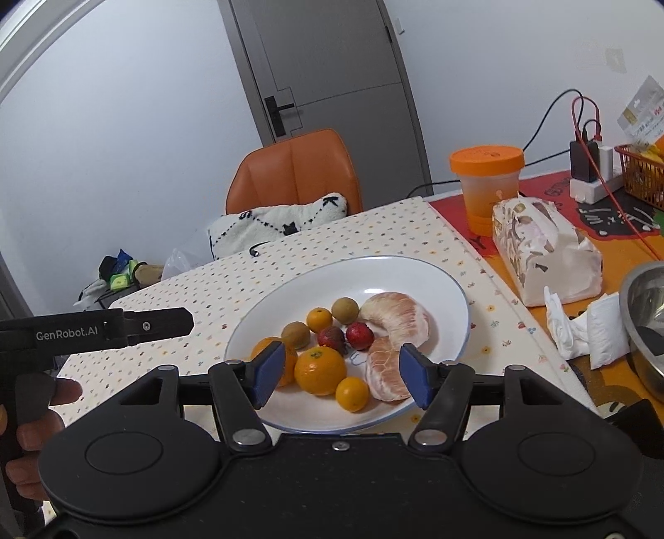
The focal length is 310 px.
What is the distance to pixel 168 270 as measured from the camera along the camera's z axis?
155.7cm

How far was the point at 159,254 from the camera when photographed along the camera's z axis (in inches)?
69.05

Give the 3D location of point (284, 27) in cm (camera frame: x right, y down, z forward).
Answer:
(-30.7, -133.5, 126.2)

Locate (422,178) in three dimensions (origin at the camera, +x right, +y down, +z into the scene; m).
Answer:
(0.488, -0.573, 1.767)

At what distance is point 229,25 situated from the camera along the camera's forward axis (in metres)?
1.20

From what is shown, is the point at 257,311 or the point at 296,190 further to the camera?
the point at 296,190

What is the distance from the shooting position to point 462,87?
1006 mm

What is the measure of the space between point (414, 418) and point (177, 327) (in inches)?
6.54

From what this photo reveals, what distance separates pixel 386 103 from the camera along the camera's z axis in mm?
1539

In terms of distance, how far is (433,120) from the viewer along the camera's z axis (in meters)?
1.39

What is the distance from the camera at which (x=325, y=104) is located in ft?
4.95

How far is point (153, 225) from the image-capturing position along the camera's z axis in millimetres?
1666

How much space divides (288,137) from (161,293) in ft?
4.28

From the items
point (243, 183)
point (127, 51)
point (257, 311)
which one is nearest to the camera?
point (257, 311)

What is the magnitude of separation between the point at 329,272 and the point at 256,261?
23.0 centimetres

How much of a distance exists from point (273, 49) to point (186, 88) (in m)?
0.52

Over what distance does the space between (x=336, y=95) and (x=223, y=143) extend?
2.217 feet

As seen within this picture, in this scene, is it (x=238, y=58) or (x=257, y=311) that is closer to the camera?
(x=257, y=311)

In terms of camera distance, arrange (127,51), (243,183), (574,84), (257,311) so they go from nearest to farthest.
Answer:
(257,311), (574,84), (243,183), (127,51)

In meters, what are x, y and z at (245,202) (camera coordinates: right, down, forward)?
(-0.319, -0.238, 0.976)

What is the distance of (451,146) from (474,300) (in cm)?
130.0

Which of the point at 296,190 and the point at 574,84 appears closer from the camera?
the point at 574,84

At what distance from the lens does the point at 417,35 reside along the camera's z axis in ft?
3.66
